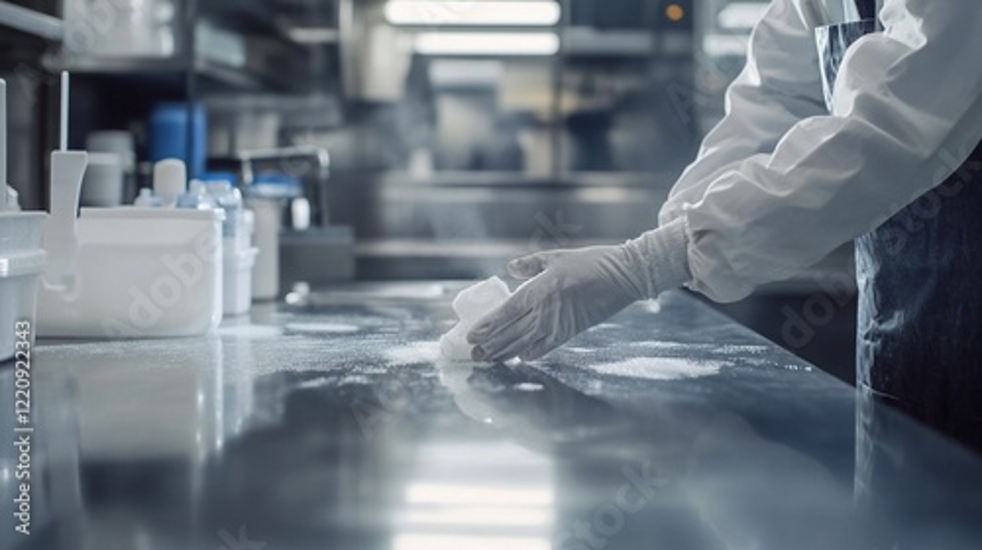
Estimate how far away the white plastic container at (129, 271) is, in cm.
138.1
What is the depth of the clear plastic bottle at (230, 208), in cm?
168.7
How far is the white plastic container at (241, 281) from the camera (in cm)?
174.5
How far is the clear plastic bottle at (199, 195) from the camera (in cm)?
160.0
